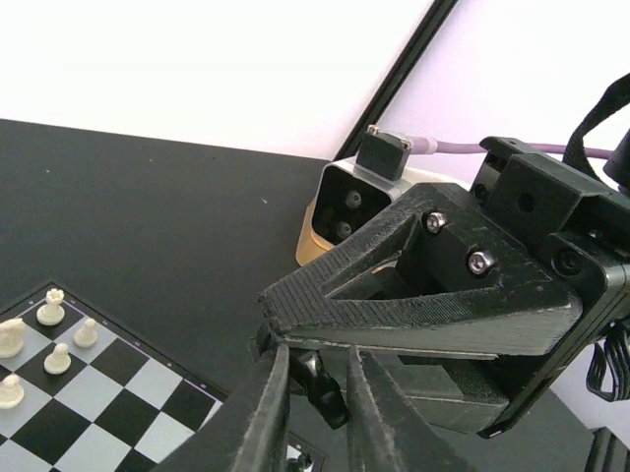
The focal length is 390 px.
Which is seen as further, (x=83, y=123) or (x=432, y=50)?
(x=432, y=50)

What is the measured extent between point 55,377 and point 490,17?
0.845 meters

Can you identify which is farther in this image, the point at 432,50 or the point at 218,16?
the point at 432,50

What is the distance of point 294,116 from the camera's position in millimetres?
768

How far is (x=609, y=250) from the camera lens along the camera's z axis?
0.105 m

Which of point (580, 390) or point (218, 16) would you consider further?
point (580, 390)

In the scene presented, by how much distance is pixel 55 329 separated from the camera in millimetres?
291

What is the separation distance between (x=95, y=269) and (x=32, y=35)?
0.294 metres

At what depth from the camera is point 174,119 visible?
0.617 m

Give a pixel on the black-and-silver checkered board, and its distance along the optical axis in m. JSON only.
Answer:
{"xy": [109, 388], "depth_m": 0.280}

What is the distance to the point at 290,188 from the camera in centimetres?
69.9

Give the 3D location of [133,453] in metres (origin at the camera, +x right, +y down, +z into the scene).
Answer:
(-0.124, 0.145, 0.257)

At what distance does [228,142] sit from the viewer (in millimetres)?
715

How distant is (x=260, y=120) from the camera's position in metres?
0.723

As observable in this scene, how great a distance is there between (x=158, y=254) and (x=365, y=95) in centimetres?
61.0

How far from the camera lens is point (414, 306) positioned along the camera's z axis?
0.329ft

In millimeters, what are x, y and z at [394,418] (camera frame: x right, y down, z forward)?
(12, 28, 60)

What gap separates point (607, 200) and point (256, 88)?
0.642 metres
